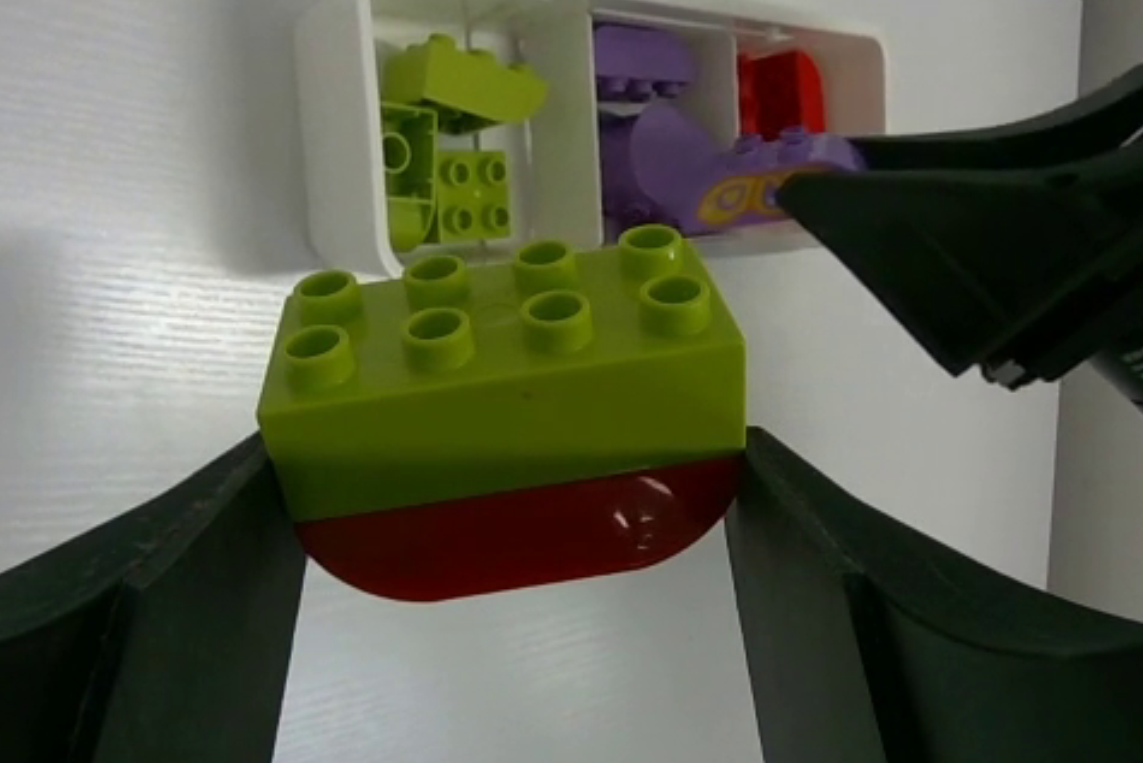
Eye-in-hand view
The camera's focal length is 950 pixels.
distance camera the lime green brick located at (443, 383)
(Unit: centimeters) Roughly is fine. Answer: 12
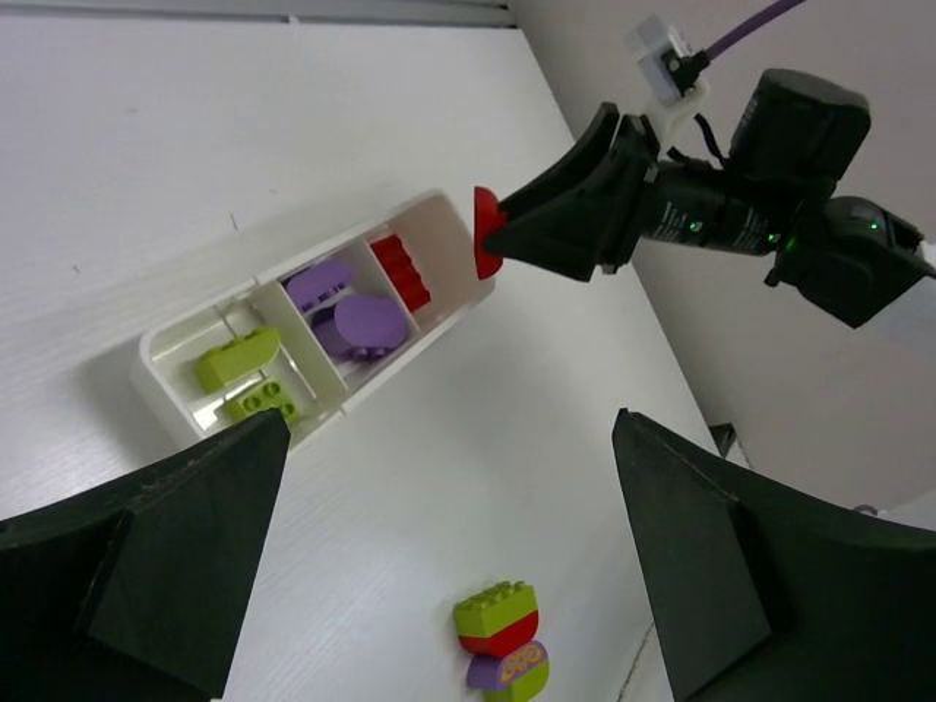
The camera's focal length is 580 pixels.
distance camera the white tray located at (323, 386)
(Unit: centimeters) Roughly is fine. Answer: 39
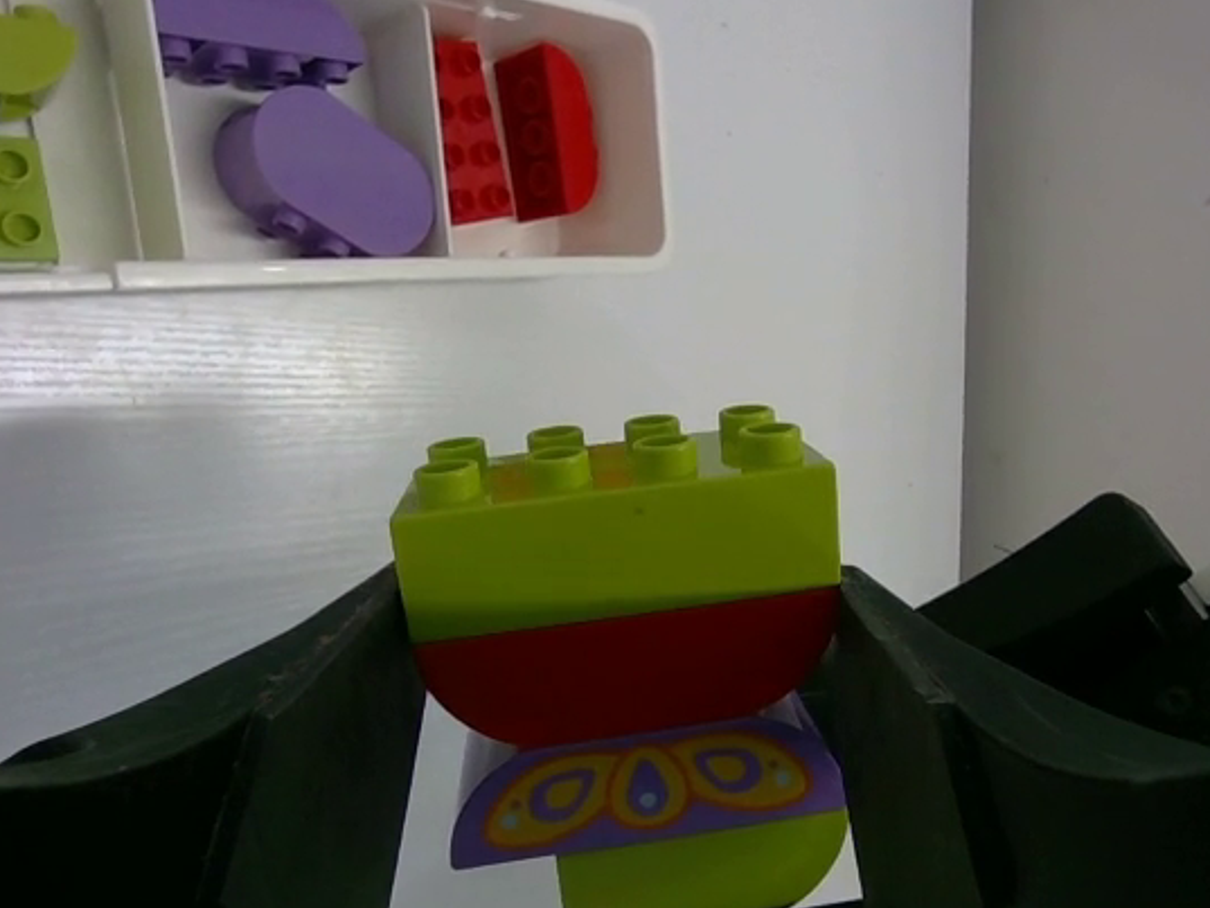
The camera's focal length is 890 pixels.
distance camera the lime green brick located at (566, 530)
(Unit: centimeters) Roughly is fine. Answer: 12
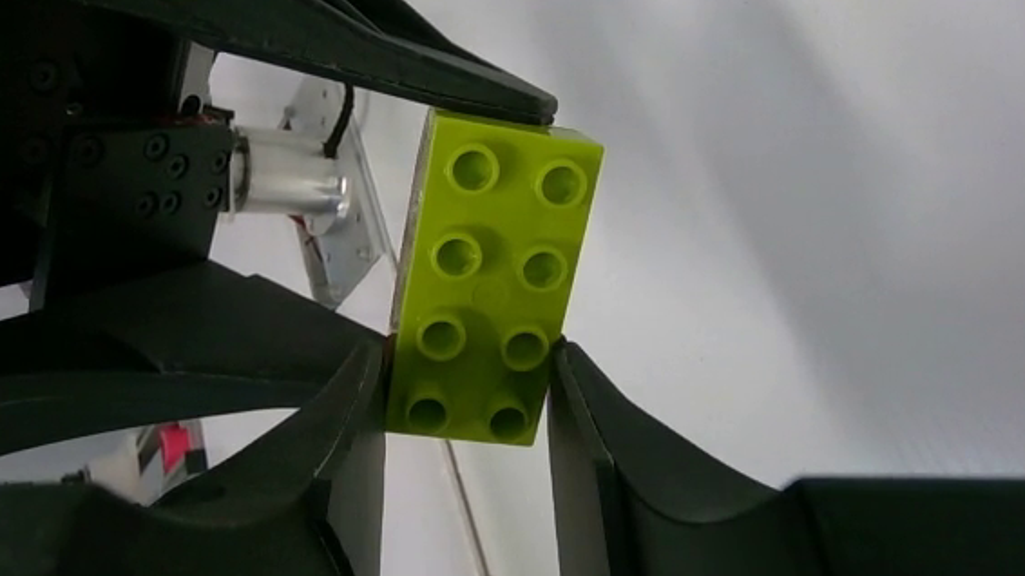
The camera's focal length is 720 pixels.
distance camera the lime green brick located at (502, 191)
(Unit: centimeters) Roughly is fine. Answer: 13
